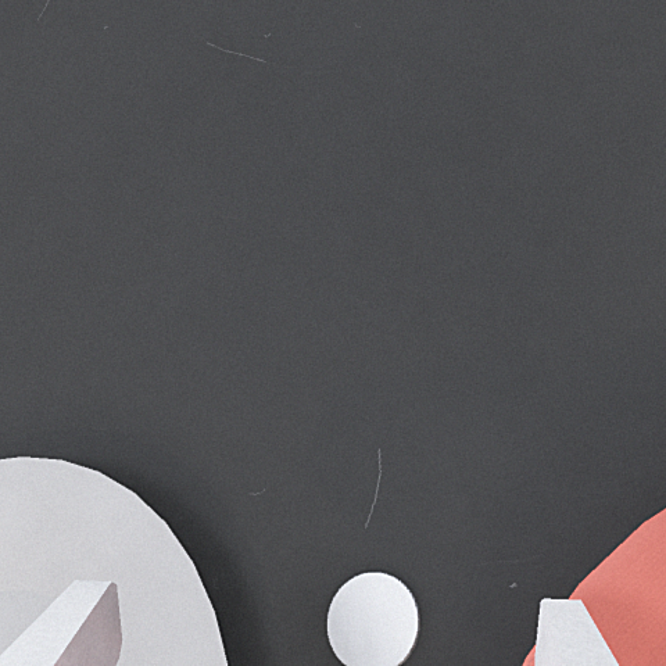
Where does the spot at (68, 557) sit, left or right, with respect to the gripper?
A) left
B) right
A
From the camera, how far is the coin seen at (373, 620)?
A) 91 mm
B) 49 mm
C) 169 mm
C
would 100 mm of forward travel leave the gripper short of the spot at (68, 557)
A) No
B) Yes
A
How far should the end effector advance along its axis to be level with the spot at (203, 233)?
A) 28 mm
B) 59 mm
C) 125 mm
C
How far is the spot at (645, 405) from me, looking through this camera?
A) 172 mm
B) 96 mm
A
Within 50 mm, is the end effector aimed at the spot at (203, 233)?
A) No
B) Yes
A
